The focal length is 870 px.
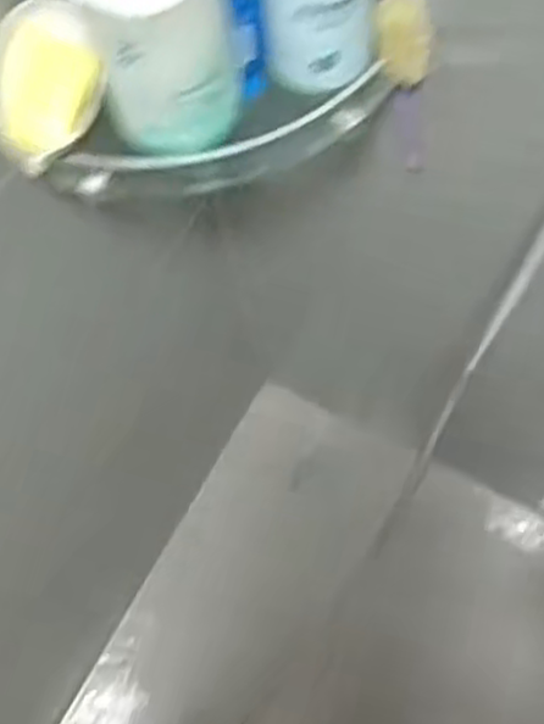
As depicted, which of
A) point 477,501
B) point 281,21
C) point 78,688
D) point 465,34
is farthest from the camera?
point 477,501

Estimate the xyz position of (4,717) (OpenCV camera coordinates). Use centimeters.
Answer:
(-38.1, 50.8, 123.8)

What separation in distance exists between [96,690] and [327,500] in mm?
506

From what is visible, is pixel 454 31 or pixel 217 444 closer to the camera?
pixel 454 31

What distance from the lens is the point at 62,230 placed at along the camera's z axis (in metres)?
0.826

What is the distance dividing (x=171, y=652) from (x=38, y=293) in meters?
0.869

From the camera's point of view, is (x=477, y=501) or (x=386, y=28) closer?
(x=386, y=28)

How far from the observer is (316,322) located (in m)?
1.541

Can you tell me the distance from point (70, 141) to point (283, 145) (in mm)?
158

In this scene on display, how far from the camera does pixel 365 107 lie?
0.693 m

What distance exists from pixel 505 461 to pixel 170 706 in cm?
72.0

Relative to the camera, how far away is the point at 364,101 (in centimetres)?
68.6

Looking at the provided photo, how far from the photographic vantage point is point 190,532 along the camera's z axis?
4.983ft

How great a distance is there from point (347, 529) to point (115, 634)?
0.441 meters

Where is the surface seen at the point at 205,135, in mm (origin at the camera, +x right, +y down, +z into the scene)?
(-47, -163, 639)

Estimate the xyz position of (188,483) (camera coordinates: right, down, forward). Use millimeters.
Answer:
(-144, 212, 1508)

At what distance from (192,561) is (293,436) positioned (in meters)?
0.284

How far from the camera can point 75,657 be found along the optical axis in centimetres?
137.5

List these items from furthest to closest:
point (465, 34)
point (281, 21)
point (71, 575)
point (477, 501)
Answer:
1. point (477, 501)
2. point (71, 575)
3. point (465, 34)
4. point (281, 21)

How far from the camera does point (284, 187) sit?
1190 millimetres

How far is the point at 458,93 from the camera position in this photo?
738 mm

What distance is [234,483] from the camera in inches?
61.08

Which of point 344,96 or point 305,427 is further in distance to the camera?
point 305,427
